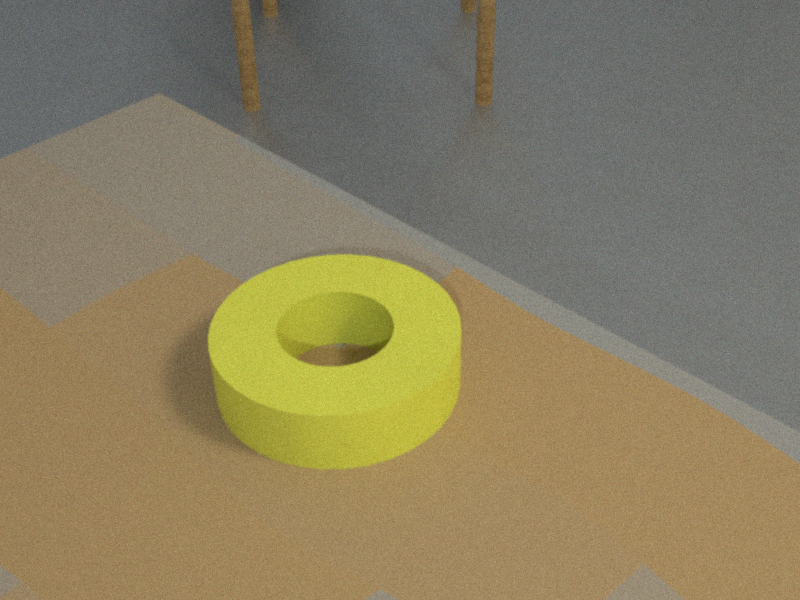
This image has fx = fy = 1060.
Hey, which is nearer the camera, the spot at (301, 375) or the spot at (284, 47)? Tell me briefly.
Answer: The closer one is the spot at (301, 375).
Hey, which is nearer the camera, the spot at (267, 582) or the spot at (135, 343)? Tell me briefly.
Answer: The closer one is the spot at (267, 582).
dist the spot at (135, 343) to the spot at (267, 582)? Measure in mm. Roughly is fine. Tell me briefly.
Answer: Approximately 99 millimeters.
